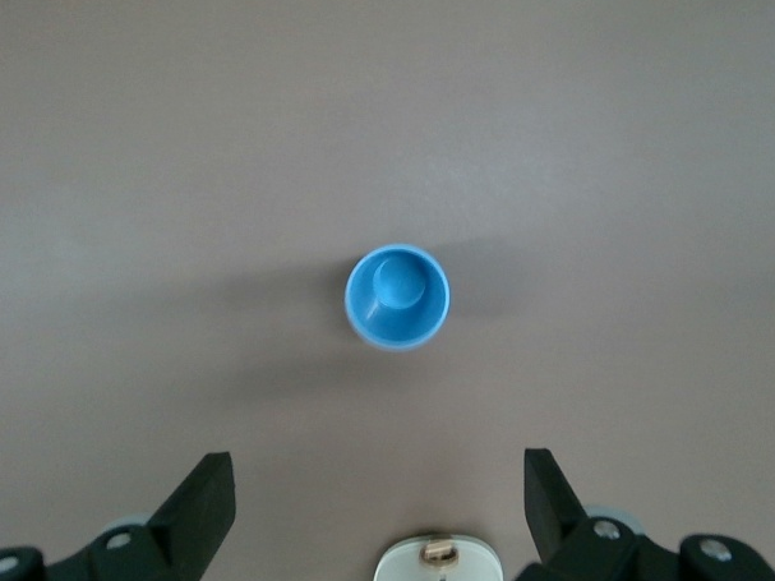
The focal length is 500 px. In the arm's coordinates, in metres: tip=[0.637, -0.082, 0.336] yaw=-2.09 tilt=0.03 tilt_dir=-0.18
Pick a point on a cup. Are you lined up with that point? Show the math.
Cup: pixel (397, 296)
Going straight down, the gripper lands at: (400, 314)
Offset right in the image: about -0.003 m
Offset up in the image: about 0.015 m
Image right, in the arm's axes = (cos(yaw), sin(yaw)) = (cos(-2.09), sin(-2.09)) = (-0.496, -0.868)
Image up, in the arm's axes = (-sin(yaw), cos(yaw)) = (0.868, -0.496)
Move = offset right * image right + offset up * image up = -0.003 * (-0.496, -0.868) + 0.015 * (0.868, -0.496) = (0.015, -0.005) m
New position = tip + move = (0.637, -0.082) + (0.015, -0.005) = (0.652, -0.087) m
Length of the move = sqrt(0.015^2 + (-0.005)^2) = 0.016 m
Lined up (within 0.02 m)? 0.016 < 0.02, so yes
